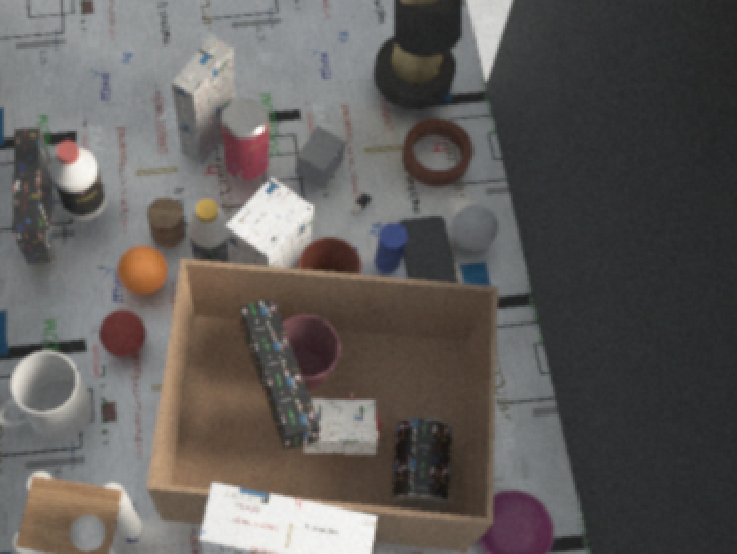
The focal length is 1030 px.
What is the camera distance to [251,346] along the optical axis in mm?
1291

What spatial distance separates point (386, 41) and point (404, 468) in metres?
0.688

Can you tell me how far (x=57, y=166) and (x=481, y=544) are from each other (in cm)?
76.2

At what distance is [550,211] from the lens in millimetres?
1939

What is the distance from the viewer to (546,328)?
2019mm

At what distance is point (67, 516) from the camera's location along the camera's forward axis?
1138 mm

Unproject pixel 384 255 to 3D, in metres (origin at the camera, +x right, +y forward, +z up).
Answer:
(0.021, 1.455, 0.028)

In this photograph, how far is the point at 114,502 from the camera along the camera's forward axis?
3.775 ft

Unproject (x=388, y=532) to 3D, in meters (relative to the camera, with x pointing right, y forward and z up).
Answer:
(0.025, 1.272, -0.318)

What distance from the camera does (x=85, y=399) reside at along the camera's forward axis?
4.344 ft

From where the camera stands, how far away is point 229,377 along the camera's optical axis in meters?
1.407

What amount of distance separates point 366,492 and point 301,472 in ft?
0.294

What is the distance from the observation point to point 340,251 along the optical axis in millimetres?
1424

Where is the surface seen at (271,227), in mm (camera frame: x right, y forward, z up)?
(-125, 1320, 63)

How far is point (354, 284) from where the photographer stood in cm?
131.7
